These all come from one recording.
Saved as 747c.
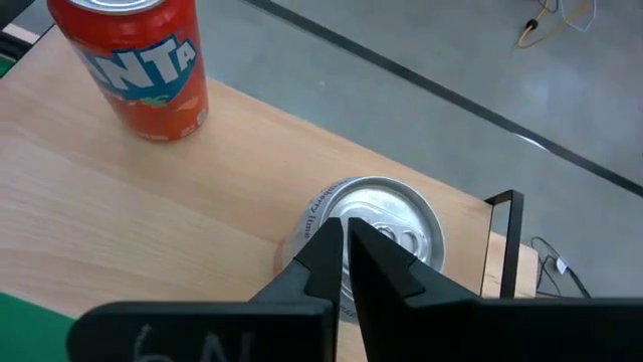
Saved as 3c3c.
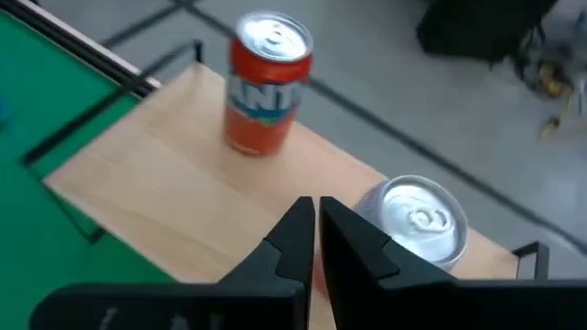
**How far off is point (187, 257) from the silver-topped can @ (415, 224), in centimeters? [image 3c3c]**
Measured point to point, the silver-topped can @ (415, 224) and point (187, 257) are 17.7 cm apart.

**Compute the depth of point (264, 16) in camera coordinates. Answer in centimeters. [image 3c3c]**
The range from the camera to point (264, 16) is 25.3 cm.

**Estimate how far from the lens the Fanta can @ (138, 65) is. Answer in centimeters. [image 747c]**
Seen from the camera, the Fanta can @ (138, 65) lies at a depth of 16.1 cm.

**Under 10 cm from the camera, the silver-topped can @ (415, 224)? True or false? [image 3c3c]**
False

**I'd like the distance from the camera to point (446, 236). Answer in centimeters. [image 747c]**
Point (446, 236) is at a depth of 27.8 cm.

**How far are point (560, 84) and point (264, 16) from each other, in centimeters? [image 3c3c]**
Between point (560, 84) and point (264, 16), the distance is 289.7 cm.

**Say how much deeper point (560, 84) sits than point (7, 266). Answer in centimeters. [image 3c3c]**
Taking point (7, 266) as the reference, point (560, 84) is farther away by 201.3 cm.

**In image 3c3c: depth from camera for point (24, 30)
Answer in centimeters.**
The distance between the lens and point (24, 30) is 52.6 cm.

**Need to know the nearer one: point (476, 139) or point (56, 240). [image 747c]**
Measured from the camera, the closer of point (476, 139) and point (56, 240) is point (56, 240).

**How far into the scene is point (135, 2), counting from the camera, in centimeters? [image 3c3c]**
From where the picture was taken, point (135, 2) is about 181.7 cm away.

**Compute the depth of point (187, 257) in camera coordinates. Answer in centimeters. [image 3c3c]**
Relative to the camera, point (187, 257) sits at a depth of 27.0 cm.

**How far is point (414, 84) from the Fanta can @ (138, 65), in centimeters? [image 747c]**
The Fanta can @ (138, 65) lies at a distance from point (414, 84) of about 164.5 cm.

